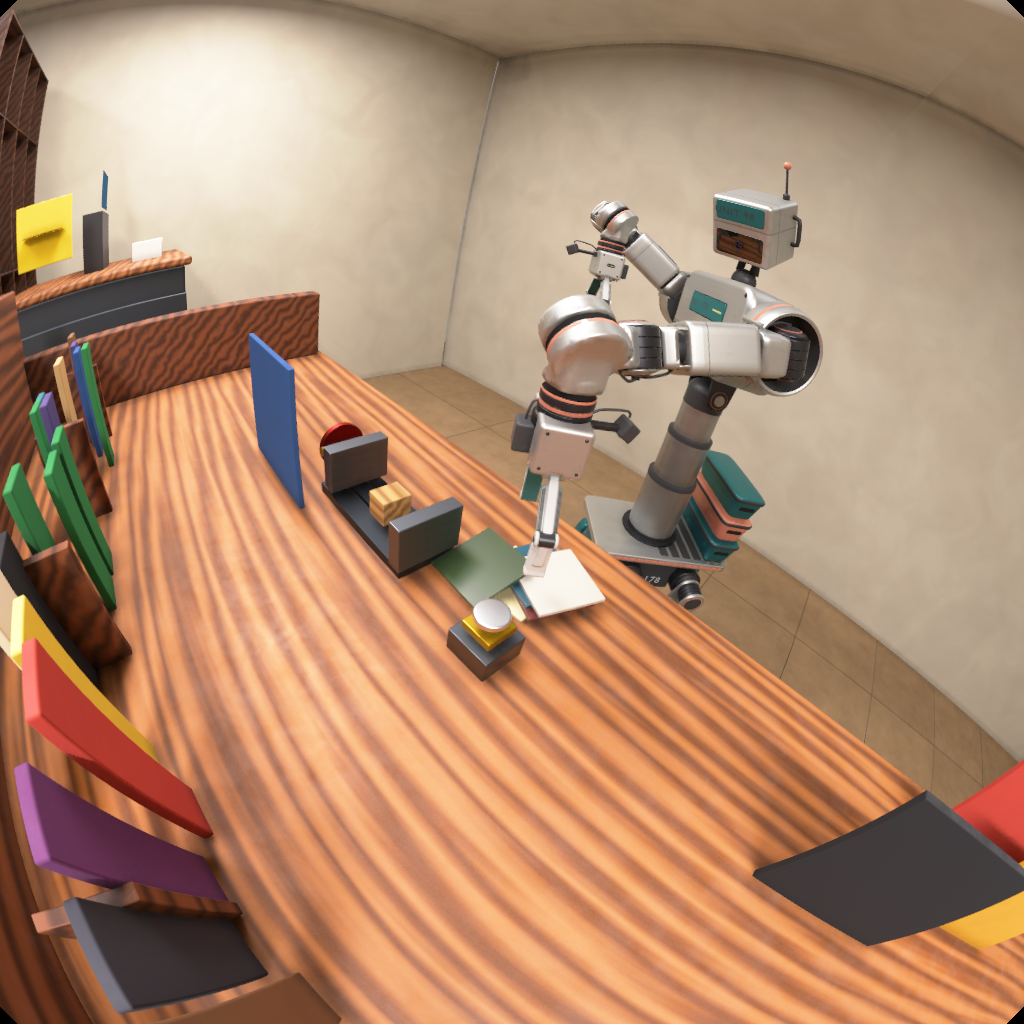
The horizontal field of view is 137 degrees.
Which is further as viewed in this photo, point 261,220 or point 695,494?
point 261,220

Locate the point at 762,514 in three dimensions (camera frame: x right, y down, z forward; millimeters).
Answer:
(1543, 15, 2337)

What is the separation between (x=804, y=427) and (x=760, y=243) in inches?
64.51

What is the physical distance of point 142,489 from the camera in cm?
71.4

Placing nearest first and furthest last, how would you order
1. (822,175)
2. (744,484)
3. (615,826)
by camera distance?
(615,826) < (744,484) < (822,175)

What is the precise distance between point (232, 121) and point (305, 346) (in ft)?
6.358

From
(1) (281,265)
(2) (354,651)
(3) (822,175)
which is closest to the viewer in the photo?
(2) (354,651)

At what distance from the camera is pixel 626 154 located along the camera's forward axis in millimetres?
2032

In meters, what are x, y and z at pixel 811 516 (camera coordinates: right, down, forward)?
(1.765, 0.027, 2.106)

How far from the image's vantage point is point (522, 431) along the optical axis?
1.527 ft

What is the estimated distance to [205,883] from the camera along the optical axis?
9.23 inches

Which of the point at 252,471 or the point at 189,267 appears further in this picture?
the point at 189,267

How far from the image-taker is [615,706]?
1.890 feet

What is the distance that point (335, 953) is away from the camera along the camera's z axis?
24.5cm

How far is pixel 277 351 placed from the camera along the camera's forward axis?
1.357 meters

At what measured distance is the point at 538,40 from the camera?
1.762 metres

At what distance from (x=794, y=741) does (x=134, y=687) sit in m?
1.034

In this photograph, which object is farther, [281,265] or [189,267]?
[281,265]

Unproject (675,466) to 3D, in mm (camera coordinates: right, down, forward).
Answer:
(475, -132, 1181)

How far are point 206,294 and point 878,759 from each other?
3.600 metres

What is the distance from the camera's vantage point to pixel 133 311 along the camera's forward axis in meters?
1.118

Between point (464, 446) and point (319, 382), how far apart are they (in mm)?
1491

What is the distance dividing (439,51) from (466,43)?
28.4 centimetres
